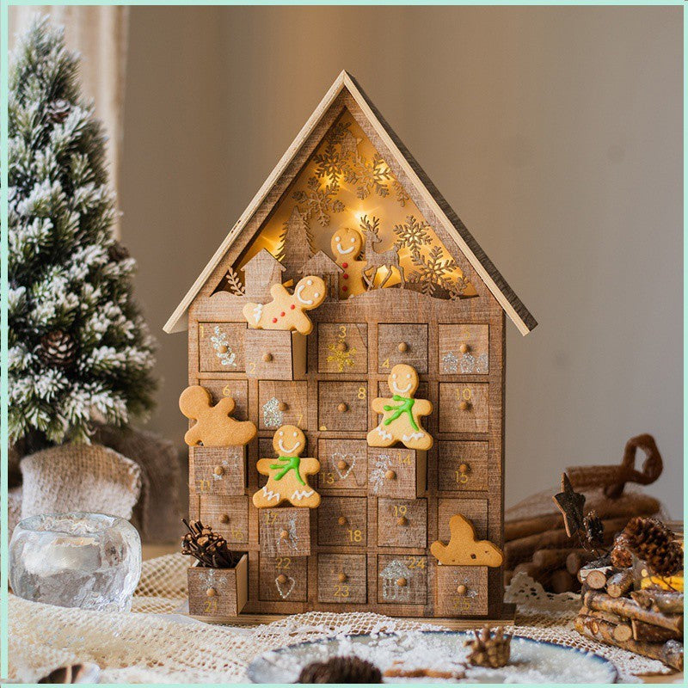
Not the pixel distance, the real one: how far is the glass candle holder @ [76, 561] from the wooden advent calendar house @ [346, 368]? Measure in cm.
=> 25.2 centimetres
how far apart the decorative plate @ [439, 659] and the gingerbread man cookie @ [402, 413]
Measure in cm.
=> 18.9 centimetres
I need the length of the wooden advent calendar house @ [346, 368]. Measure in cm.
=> 41.6 centimetres
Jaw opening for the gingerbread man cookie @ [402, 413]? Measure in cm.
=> 4.4 centimetres
